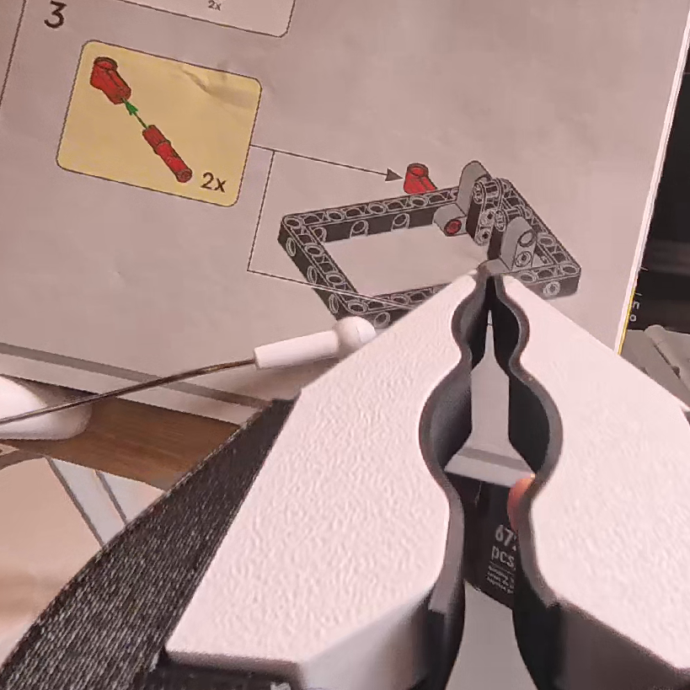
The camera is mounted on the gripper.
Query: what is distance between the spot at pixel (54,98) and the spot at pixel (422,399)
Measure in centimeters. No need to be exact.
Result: 13 centimeters
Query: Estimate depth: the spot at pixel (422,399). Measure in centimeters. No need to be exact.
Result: 10 centimeters
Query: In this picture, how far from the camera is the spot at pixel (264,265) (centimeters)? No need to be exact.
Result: 17 centimeters
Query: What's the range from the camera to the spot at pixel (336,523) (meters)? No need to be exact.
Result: 0.08 meters
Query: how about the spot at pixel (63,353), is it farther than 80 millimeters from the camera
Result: yes
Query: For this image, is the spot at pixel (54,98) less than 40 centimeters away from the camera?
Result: yes
